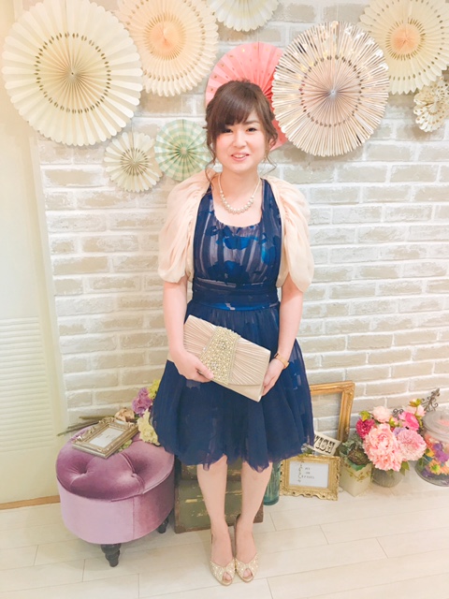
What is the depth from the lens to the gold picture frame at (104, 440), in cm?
181.2
